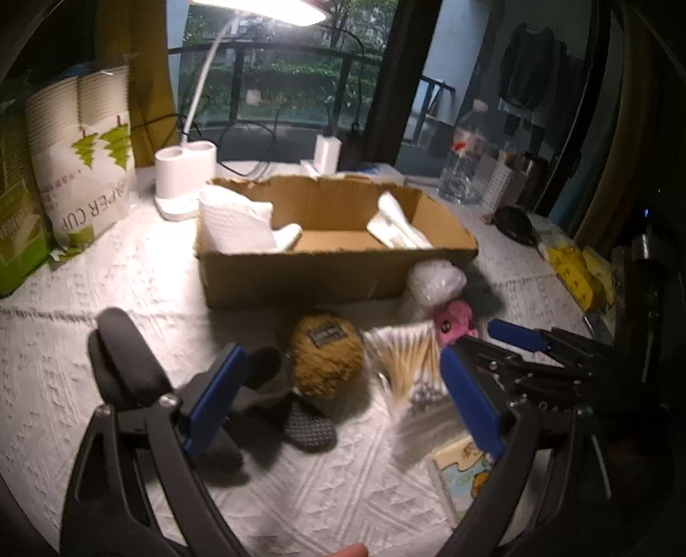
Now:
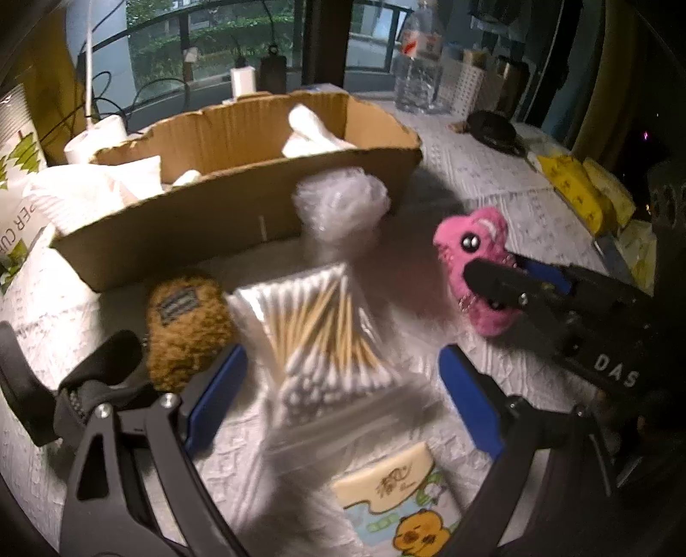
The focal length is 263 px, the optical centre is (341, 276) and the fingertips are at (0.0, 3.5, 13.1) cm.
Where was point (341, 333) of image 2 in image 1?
[435, 362]
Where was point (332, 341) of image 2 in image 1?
[432, 365]
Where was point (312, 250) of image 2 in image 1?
[409, 310]
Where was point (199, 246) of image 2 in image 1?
[318, 292]
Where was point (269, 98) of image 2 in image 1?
[368, 182]
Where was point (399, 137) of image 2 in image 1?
[464, 238]
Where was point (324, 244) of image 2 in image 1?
[421, 308]
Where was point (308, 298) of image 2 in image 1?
[418, 340]
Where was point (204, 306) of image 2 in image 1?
[350, 337]
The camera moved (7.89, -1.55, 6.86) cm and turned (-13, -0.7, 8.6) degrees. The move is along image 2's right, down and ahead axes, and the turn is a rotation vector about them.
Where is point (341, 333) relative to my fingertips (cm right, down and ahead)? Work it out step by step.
Match in image 1: (435, 362)
Lens distortion: too large to triangulate
Depth ≈ 11.9 cm
Right of the camera = (x - centre x) * depth / focal length = (341 - 341) * 11.9 / 263 = 0.0 cm
Down from the camera = (y - centre y) * depth / focal length = (333 - 276) * 11.9 / 263 = 2.6 cm
Offset = (right, down, depth) - fingertips = (0.0, 2.6, 11.9) - (0.0, 3.5, 13.1) = (0.0, -0.9, -1.2) cm
Between the fingers? maybe
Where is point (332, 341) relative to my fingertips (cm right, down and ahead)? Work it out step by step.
Match in image 1: (432, 365)
Lens distortion: too large to triangulate
Depth ≈ 11.5 cm
Right of the camera = (x - centre x) * depth / focal length = (332 - 341) * 11.5 / 263 = -0.4 cm
Down from the camera = (y - centre y) * depth / focal length = (341 - 276) * 11.5 / 263 = 2.8 cm
Offset = (right, down, depth) - fingertips = (-0.4, 2.8, 11.5) - (0.0, 3.5, 13.1) = (-0.4, -0.7, -1.6) cm
Between the fingers? yes
